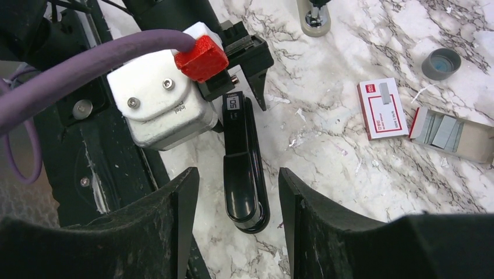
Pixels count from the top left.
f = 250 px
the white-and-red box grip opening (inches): 1.7
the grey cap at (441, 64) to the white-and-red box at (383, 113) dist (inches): 3.4
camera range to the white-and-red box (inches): 10.8
